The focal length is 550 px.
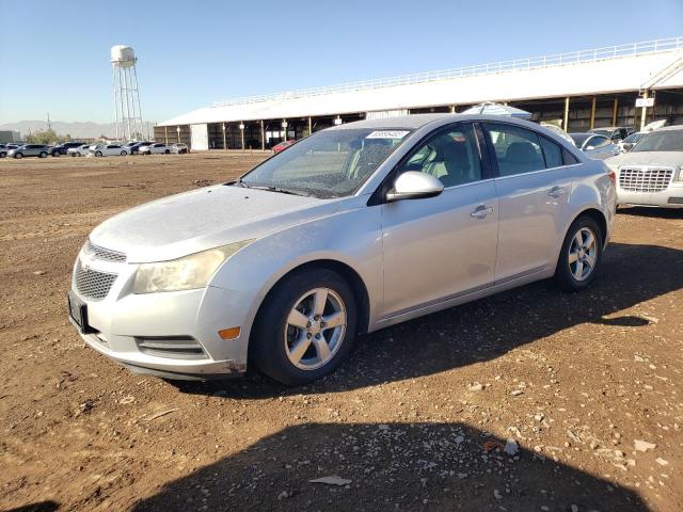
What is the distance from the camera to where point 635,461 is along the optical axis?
273cm

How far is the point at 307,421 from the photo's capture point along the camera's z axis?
10.2 feet

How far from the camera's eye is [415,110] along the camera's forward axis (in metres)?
48.6

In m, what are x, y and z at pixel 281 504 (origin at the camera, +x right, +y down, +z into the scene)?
(-0.26, 1.09, 2.43)

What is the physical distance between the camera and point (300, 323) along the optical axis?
3.38m

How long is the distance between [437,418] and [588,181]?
10.4ft

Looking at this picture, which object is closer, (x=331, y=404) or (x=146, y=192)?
(x=331, y=404)

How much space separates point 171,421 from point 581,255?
3998mm

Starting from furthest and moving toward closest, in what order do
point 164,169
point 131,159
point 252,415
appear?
1. point 131,159
2. point 164,169
3. point 252,415

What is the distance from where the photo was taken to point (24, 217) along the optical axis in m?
11.0

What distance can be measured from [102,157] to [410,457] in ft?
185

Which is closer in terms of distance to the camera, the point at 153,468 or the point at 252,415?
the point at 153,468

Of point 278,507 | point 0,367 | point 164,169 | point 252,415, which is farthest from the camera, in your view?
point 164,169

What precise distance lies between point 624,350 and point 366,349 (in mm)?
1870

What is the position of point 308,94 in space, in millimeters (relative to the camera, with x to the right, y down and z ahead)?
(-3991, -19826, 68000)

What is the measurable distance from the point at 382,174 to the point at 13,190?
16.7 m

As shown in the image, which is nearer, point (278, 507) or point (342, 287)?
point (278, 507)

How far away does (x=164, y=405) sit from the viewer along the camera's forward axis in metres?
3.32

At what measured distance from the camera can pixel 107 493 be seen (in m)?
2.54

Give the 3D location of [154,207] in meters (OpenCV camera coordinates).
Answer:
(-1.37, -0.36, 4.07)

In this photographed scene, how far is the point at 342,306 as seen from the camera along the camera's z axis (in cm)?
357

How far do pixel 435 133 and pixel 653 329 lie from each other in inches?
92.4

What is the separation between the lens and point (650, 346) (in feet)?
13.5
